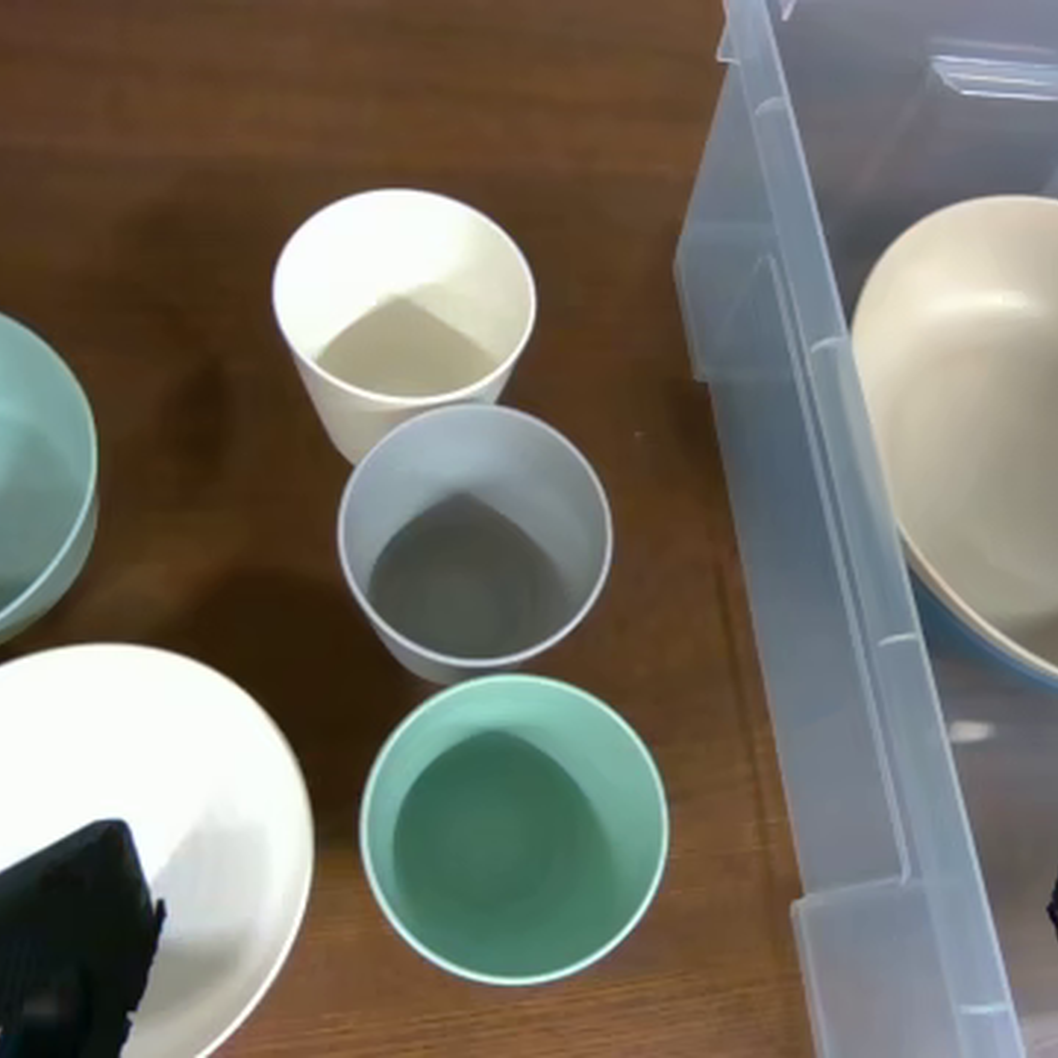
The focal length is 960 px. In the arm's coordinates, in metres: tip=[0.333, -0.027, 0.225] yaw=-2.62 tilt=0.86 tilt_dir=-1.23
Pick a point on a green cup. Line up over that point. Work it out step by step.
Green cup: pixel (515, 818)
Where the gripper would land: (468, 904)
Offset right in the image ≈ 0.014 m
Offset up in the image ≈ 0.027 m
Image right, in the arm's axes = (cos(yaw), sin(yaw)) = (cos(-2.62), sin(-2.62)) = (-0.867, -0.498)
Image up, in the arm's axes = (-sin(yaw), cos(yaw)) = (0.498, -0.867)
Move = offset right × image right + offset up × image up = 0.014 × (-0.867, -0.498) + 0.027 × (0.498, -0.867) = (0.001, -0.030) m
Target = tip + move = (0.333, -0.027) + (0.001, -0.030) = (0.334, -0.057) m
Length of the move = √(0.001² + (-0.030)²) = 0.030 m
Lined up before moving (within 0.02 m)? 0.030 ≥ 0.02, so no
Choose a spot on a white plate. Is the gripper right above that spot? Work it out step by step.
White plate: pixel (98, 733)
Where the gripper would land: (468, 904)
Offset right in the image ≈ -0.115 m
Offset up in the image ≈ 0.047 m
Image right, in the arm's axes = (cos(yaw), sin(yaw)) = (cos(-2.62), sin(-2.62)) = (-0.867, -0.498)
Image up, in the arm's axes = (-sin(yaw), cos(yaw)) = (0.498, -0.867)
Move = offset right × image right + offset up × image up = -0.115 × (-0.867, -0.498) + 0.047 × (0.498, -0.867) = (0.123, 0.017) m
Target = tip + move = (0.333, -0.027) + (0.123, 0.017) = (0.456, -0.010) m
Length of the move = √(0.123² + 0.017²) = 0.124 m
Lined up (within 0.02 m)? 0.124 ≥ 0.02, so no
